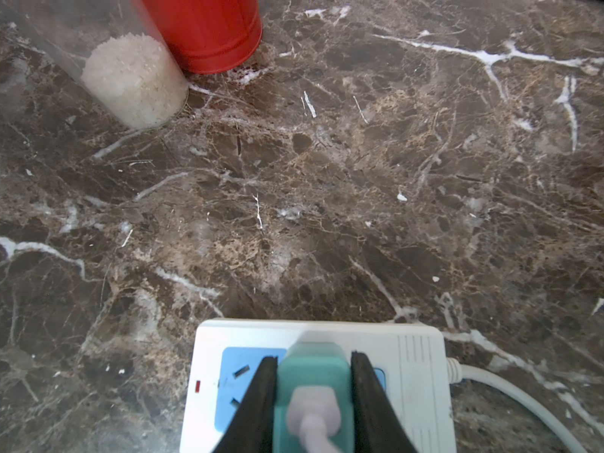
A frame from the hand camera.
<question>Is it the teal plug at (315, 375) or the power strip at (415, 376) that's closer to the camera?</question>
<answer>the teal plug</answer>
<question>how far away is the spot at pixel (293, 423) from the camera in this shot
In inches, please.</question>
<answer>about 2.8 in</answer>
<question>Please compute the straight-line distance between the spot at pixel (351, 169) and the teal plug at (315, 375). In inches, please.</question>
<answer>about 5.6 in</answer>
